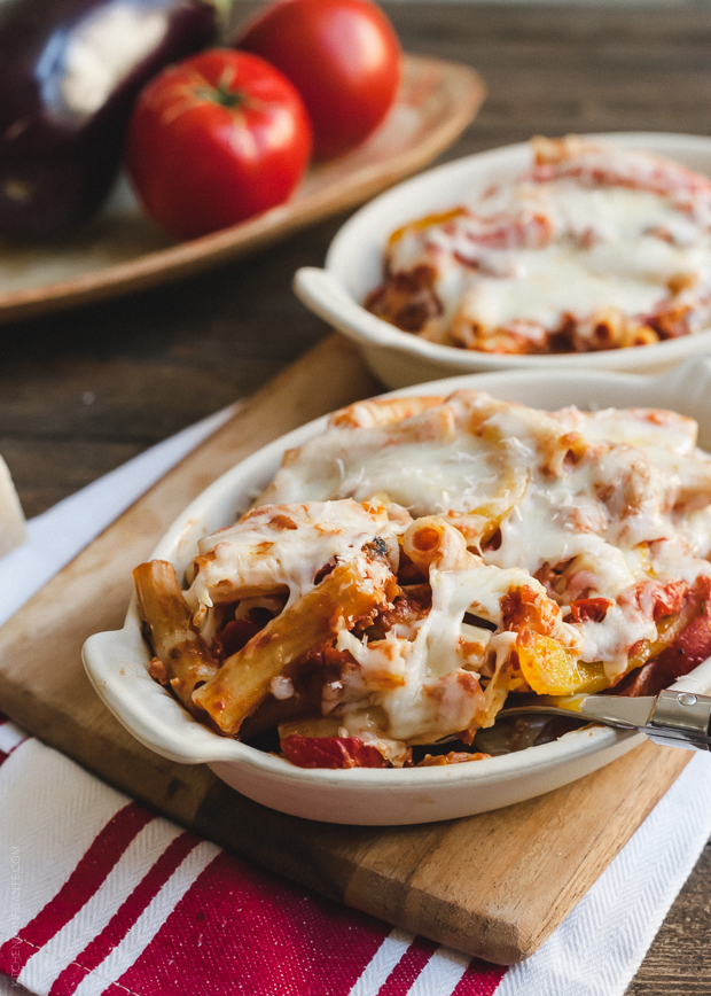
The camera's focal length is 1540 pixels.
How wide is the red tomato at [217, 142] where the fingers would close on it?
A: 6 in
B: 1 in
C: 14 in
D: 3 in
Answer: D
Which sits further from the lens, the red tomato at [217, 142] or the roasted red pepper strip at [331, 752]?
A: the roasted red pepper strip
B: the red tomato
Answer: B
depth from camera for the yellow pepper strip at [557, 669]
A: 7 in
B: 4 in
C: 2 in
D: 14 in
Answer: D
